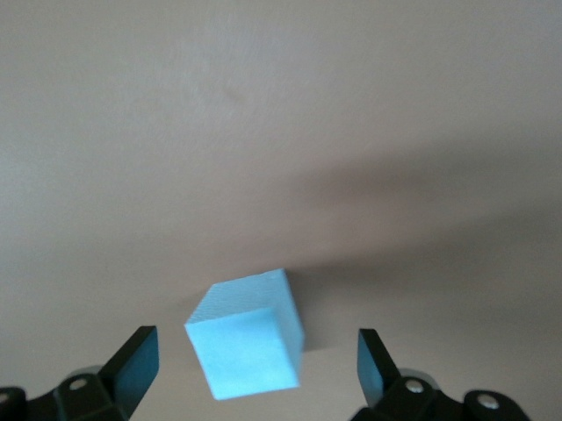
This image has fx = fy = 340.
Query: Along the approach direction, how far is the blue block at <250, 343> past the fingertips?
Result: Approximately 4.1 centimeters.
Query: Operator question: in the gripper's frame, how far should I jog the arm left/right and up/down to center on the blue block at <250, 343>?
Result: 0.9 centimeters left, 2.6 centimeters down.
